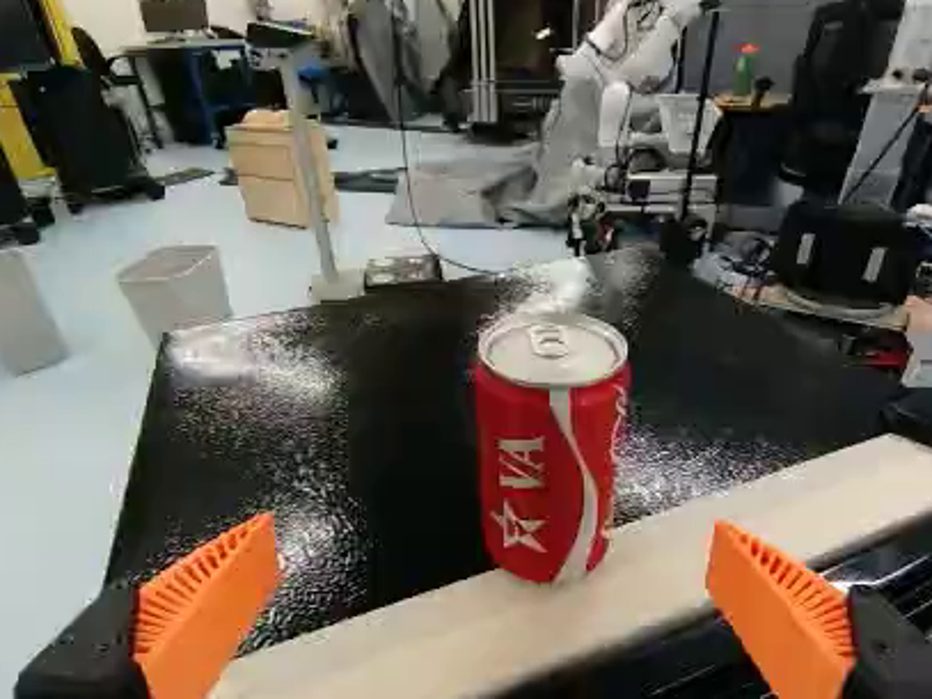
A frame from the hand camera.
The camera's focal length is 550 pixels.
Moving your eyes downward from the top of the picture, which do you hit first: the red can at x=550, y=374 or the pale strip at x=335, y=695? The red can.
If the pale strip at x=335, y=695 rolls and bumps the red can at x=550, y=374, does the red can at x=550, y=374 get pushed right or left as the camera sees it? Right.
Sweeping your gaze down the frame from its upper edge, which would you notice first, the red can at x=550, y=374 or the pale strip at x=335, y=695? The red can.
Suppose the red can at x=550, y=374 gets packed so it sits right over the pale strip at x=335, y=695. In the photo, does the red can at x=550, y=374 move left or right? Left.
